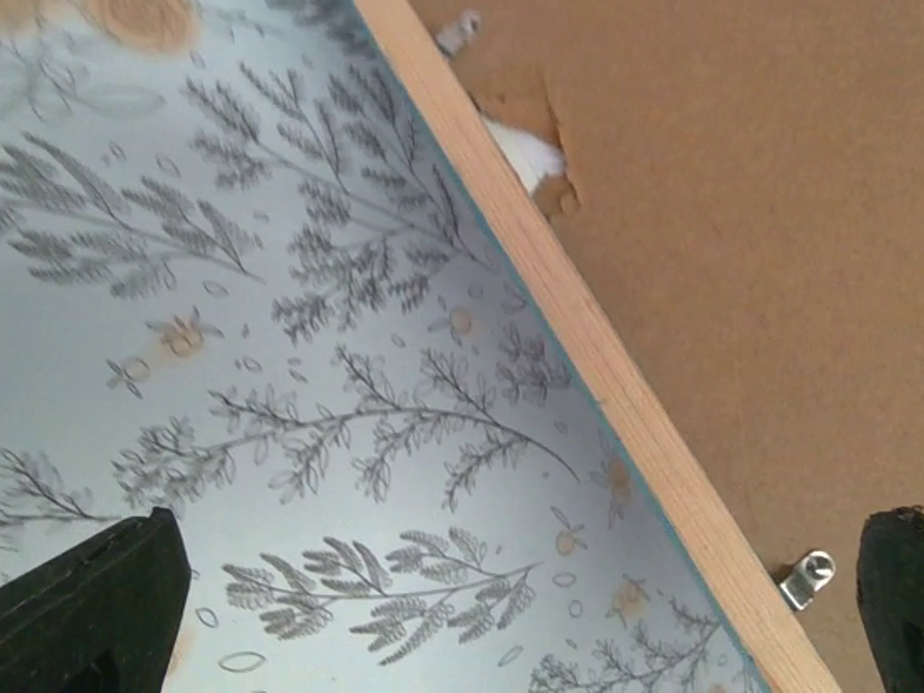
Query: Suppose I mirror this picture across its vertical axis. Would the brown backing board at (876, 84) then appear on the left or right?
Result: left
Query: Moving the small metal clip at (811, 572) which way, left or right, would make it more off-centre in the picture?
Result: right
Query: Which edge of the photo, left or right, is the small metal clip at (811, 572) nearer to?
Result: right
